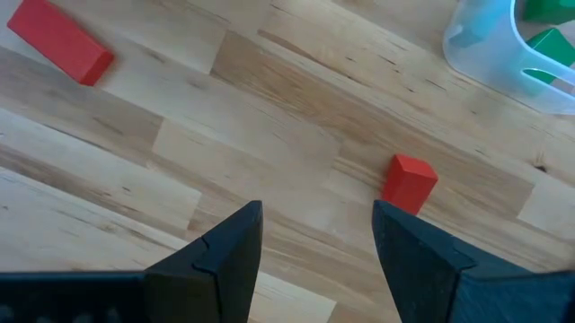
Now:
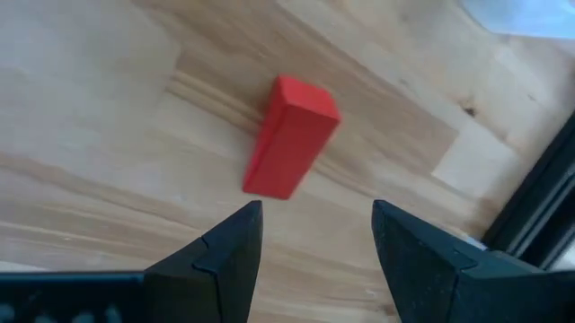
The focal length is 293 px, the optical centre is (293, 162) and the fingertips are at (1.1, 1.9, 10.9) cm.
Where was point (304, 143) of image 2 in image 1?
[415, 194]
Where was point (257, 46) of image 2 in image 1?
[382, 139]
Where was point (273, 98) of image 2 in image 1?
[391, 168]
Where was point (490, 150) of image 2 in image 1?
[568, 197]
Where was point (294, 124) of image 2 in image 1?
[407, 183]
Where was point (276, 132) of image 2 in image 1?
[395, 188]
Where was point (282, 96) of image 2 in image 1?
[400, 167]
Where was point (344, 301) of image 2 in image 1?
out of view
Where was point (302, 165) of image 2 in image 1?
[414, 209]
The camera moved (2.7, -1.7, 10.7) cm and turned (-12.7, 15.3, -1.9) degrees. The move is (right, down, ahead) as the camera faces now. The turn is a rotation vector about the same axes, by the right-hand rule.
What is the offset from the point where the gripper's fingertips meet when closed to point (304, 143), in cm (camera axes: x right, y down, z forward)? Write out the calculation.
In image 1: (415, 194)
Lens distortion: small
Without the rotation = (415, 194) rotated by (12.7, -15.3, 1.9) degrees = (330, 131)
Parallax in x = 330 − 304 = 26 px
Pixels from centre = 330 − 293 = 37 px
Depth = (focal length × move right − pixels from centre × move ahead) / parallax = (293 × 2.7 − 37 × 10.7) / 26 = (791.1 − 395.9) / 26 = 395.2 / 26 = 15.2 cm
Right of the camera = (x − centre x) × depth / focal length = (304 − 293) × 15.2 / 293 = 0.6 cm
Down from the camera = (y − centre y) × depth / focal length = (143 − 162) × 15.2 / 293 = -1.0 cm
From the fingertips = (right, down, depth) − fingertips = (0.6, -1.0, 15.2) − (1.1, 1.9, 10.9) = (-0.5, -2.9, 4.3) cm
Between the fingers? no
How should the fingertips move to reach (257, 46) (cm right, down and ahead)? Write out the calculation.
In image 1: (382, 139)
Lens distortion: small
Without the rotation = (382, 139) rotated by (12.7, -15.3, 1.9) degrees = (305, 75)
Parallax in x = 305 − 257 = 48 px
Pixels from centre = 305 − 293 = 12 px
Depth = (focal length × move right − pixels from centre × move ahead) / parallax = (293 × 2.7 − 12 × 10.7) / 48 = (791.1 − 128.4) / 48 = 662.7 / 48 = 13.8 cm
Right of the camera = (x − centre x) × depth / focal length = (257 − 293) × 13.8 / 293 = -1.7 cm
Down from the camera = (y − centre y) × depth / focal length = (46 − 162) × 13.8 / 293 = -5.5 cm
From the fingertips = (right, down, depth) − fingertips = (-1.7, -5.5, 13.8) − (1.1, 1.9, 10.9) = (-2.8, -7.4, 2.9) cm
Between the fingers? no
